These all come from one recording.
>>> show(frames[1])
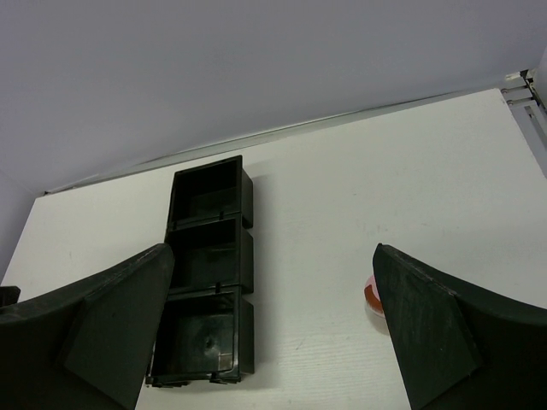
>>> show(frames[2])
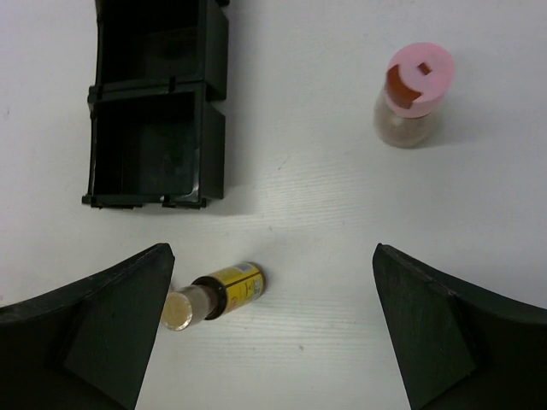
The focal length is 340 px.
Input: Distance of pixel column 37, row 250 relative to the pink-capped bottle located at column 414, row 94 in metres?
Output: ~0.508 m
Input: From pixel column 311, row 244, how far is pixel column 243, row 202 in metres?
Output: ~0.091 m
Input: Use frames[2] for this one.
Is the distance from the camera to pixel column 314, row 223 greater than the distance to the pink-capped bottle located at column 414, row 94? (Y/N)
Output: Y
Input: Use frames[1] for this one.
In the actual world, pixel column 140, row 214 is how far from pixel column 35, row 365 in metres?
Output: ~0.708 m
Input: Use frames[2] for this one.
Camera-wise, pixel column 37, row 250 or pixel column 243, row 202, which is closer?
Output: pixel column 243, row 202
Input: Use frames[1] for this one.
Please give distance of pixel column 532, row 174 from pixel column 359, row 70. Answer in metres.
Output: ~0.320 m
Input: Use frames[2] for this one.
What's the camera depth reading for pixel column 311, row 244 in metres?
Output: ~0.361 m
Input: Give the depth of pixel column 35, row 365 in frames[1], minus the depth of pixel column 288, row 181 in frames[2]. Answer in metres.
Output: -0.309 m
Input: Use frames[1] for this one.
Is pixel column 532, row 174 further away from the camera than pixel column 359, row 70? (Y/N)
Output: N
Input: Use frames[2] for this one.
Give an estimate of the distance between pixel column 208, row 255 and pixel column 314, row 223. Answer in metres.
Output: ~0.131 m
